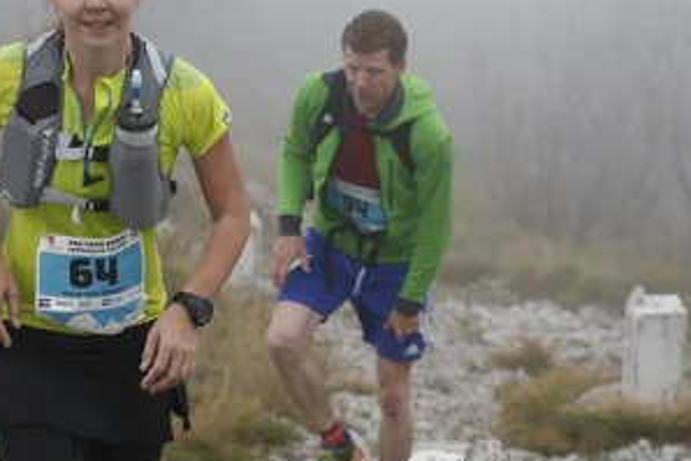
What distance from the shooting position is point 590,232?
24290mm

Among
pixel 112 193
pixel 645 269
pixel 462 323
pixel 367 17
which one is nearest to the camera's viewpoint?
pixel 112 193

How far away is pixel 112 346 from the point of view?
3.31m

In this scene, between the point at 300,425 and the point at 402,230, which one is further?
the point at 300,425

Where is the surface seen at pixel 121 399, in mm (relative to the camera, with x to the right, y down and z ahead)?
(-583, 443, 3289)

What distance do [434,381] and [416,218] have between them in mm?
5372

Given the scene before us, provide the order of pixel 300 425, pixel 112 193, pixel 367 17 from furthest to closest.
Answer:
pixel 300 425 > pixel 367 17 > pixel 112 193

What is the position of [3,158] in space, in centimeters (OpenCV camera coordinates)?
(-87, -18, 318)

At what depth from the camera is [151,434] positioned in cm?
333

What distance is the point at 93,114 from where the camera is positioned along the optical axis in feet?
10.6

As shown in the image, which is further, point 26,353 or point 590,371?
point 590,371

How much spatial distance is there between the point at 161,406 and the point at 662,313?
6466 millimetres

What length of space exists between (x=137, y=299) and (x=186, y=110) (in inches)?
20.4

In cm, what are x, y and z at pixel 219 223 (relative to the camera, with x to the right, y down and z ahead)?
(-34, -2, 344)

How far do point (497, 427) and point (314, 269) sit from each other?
355 cm

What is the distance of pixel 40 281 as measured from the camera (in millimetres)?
3243

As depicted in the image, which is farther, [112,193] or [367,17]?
[367,17]

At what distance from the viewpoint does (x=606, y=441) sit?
8.39m

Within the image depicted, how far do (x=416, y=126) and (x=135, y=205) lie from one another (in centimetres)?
244

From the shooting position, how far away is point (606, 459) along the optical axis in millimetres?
8176

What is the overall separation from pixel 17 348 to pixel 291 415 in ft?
16.8

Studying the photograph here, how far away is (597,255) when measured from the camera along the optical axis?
65.5 feet

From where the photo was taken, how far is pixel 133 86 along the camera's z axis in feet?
10.5
